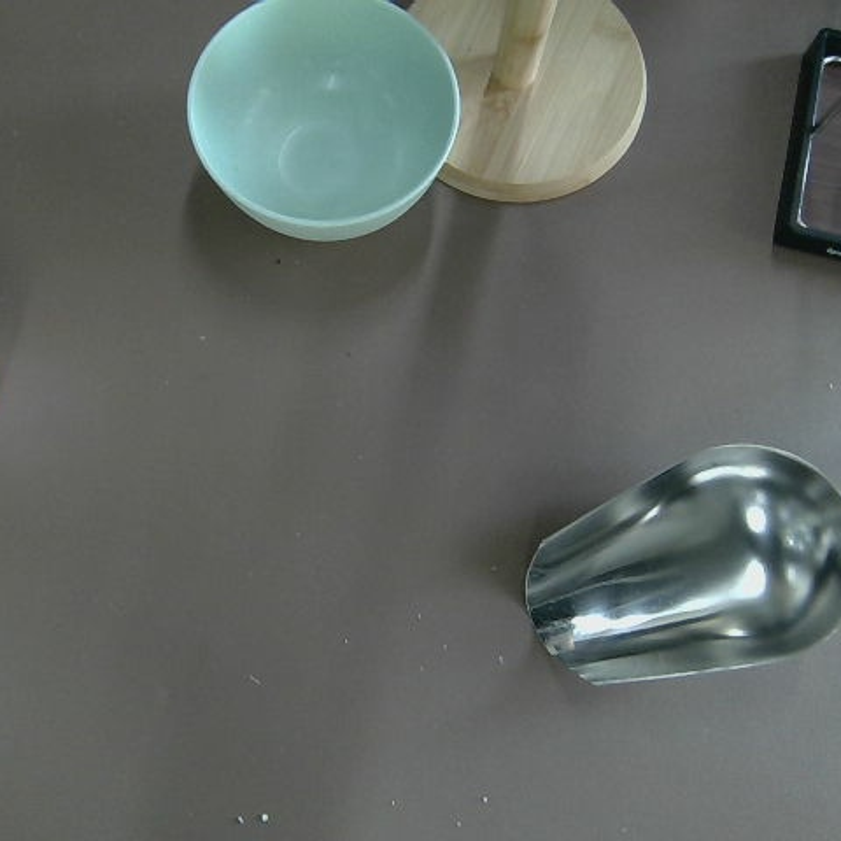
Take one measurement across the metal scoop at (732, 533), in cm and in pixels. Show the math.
Real span ≈ 9.9 cm
Endpoints: (721, 448), (750, 665)
Apparent span = sqrt((750 - 721)^2 + (665 - 448)^2) = 219 px
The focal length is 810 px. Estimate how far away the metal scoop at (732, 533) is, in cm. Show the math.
Depth = focal length * real span / apparent span = 810 * 9.9 / 219 = 36.6 cm
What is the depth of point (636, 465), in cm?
41.8
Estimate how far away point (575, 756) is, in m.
0.38
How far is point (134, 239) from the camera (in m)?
0.44
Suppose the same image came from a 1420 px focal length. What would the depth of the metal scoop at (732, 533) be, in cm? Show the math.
Depth = focal length * real span / apparent span = 1420 * 9.9 / 219 = 64.2 cm
